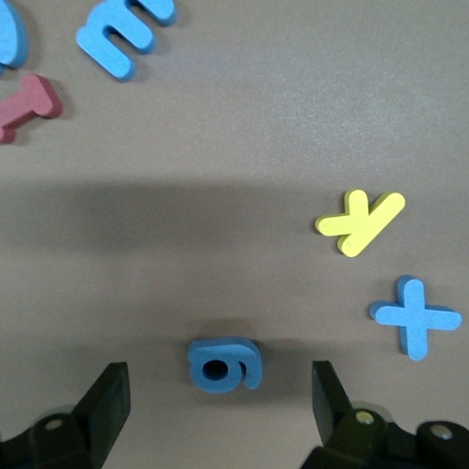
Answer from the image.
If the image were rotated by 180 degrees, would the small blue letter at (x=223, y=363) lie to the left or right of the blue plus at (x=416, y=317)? right
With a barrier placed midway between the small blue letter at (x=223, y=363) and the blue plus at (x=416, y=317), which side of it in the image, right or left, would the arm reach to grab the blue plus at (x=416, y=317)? right
